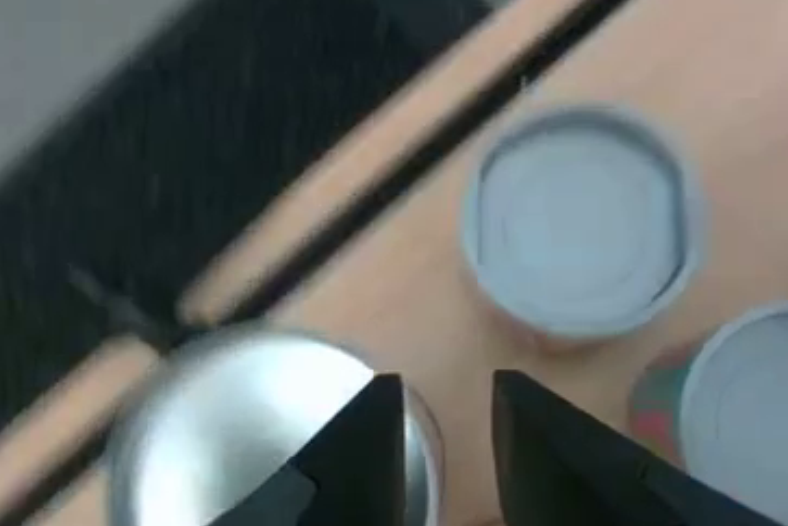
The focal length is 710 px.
Input: I'm wondering whether the grey-lidded can at (582,196) is less wide than 4 cm. Format: JSON
Output: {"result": false}
